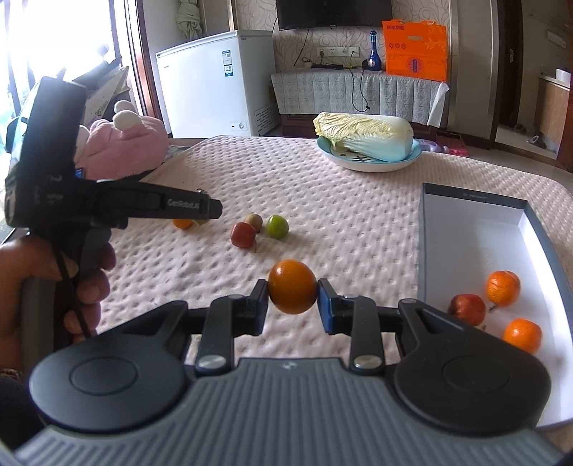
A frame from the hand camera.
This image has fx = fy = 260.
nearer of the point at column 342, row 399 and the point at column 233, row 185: the point at column 342, row 399
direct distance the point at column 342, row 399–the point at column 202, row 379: 3 centimetres
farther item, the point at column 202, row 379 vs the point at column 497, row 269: the point at column 497, row 269
